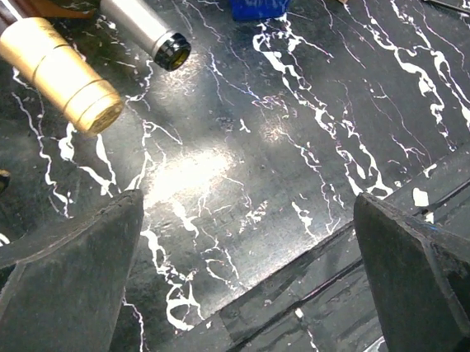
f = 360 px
Input: Is the gold foil cap at (34, 47) less than 6 centimetres in width? Return JSON.
Output: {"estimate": true}
Input: Centring the gold foil cap at (34, 47) horizontally in the frame: does it need to travel right or left? Return JSON.
Output: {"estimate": "right"}
